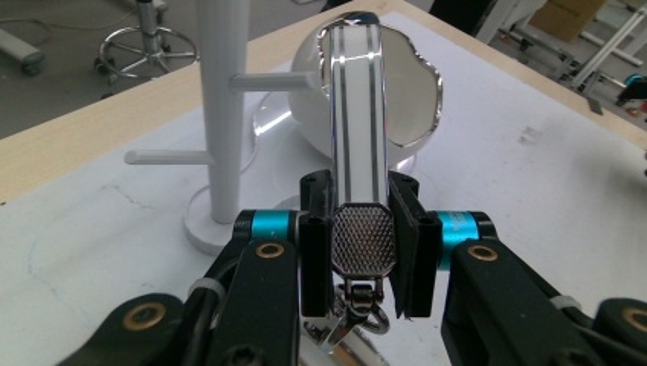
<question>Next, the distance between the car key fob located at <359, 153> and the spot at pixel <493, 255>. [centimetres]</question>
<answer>Approximately 4 cm</answer>
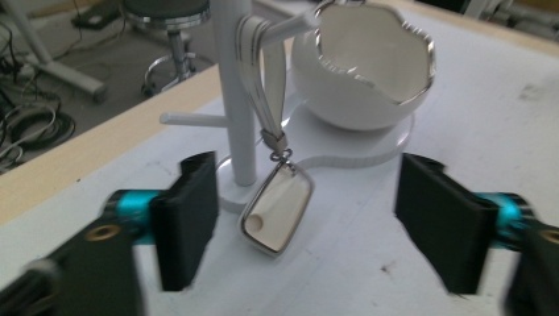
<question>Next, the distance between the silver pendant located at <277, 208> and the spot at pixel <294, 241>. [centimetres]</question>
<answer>Approximately 3 cm</answer>
